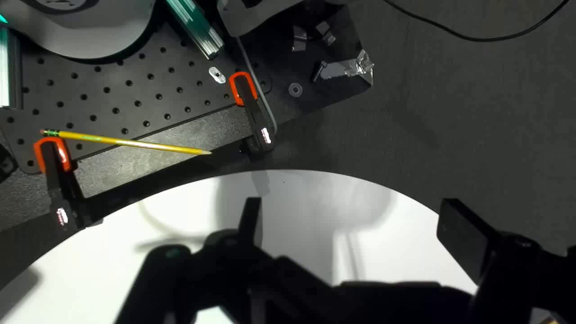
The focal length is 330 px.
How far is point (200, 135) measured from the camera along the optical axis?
42.2 cm

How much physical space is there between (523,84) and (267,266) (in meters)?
1.880

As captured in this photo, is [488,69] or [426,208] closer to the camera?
[426,208]

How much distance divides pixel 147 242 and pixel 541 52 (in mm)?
1908

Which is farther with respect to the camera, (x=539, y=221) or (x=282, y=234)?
(x=539, y=221)

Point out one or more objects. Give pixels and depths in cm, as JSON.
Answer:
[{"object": "pierced black plate", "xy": [143, 89], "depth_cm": 40.6}]

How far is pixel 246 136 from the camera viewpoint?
438 mm

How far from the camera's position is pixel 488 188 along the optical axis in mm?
1510

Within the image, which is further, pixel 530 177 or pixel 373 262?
pixel 530 177

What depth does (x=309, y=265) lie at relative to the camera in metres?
0.500

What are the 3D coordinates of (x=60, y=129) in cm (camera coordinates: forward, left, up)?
(38.5, 26.5, 4.0)

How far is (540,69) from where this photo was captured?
1.579 metres

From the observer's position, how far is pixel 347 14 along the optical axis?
1.570 feet

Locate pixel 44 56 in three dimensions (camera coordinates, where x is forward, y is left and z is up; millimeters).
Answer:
(384, 284, 125)

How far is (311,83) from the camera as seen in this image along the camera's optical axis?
466 mm

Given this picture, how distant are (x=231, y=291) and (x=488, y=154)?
167.8 cm

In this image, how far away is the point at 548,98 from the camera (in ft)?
5.222

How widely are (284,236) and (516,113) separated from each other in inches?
60.83
